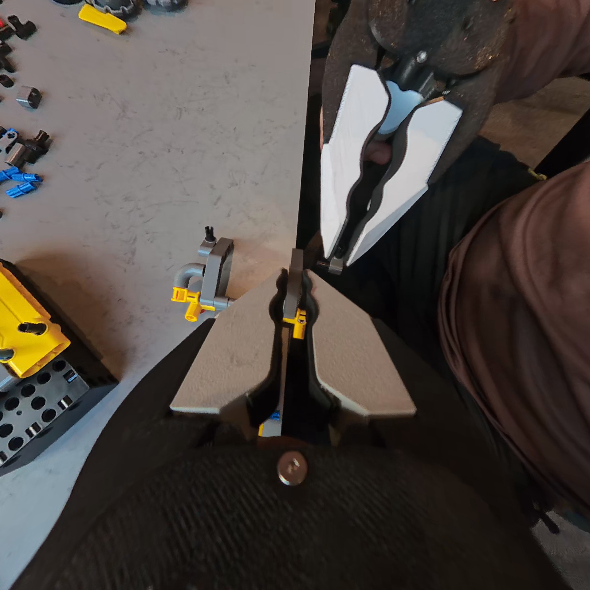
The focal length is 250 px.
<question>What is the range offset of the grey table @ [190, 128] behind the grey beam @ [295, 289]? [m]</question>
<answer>about 0.054 metres</answer>
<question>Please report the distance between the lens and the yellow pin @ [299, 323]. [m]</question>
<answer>about 0.140 metres</answer>
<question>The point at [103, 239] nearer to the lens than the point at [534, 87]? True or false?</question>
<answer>true</answer>
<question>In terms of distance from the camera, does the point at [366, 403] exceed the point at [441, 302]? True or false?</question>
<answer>false</answer>
